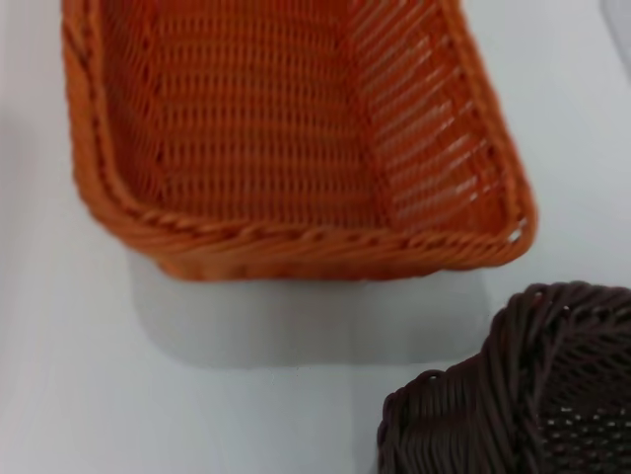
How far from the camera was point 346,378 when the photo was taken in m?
0.300

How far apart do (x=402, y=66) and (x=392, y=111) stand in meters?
0.027

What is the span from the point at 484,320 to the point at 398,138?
118 millimetres

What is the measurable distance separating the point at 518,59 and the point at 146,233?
1.259 feet

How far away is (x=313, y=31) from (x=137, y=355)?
0.245m

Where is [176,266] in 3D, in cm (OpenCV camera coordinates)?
(-6.5, 1.2, 26.9)

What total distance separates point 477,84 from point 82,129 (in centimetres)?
20.1

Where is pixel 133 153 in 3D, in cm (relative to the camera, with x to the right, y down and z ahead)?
(-9.0, -4.1, 28.7)

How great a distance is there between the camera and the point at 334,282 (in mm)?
324

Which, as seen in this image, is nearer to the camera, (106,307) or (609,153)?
(106,307)

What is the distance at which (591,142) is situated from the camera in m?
0.470

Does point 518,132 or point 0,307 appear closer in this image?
point 0,307

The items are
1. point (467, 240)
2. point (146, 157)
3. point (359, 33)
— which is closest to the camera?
point (467, 240)

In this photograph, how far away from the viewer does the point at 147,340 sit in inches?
10.79

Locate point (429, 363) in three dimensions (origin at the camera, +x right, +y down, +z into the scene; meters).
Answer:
(0.058, 0.067, 0.322)

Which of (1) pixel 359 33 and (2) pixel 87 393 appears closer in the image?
(2) pixel 87 393

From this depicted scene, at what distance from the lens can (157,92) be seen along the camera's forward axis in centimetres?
33.1

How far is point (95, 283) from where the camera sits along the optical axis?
0.278 meters

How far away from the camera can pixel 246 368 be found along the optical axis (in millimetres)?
284

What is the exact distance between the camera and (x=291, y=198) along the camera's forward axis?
1.079ft

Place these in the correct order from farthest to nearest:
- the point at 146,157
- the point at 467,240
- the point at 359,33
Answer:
the point at 359,33, the point at 146,157, the point at 467,240

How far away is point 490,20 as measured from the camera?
498 mm

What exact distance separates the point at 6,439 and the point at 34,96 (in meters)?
0.172
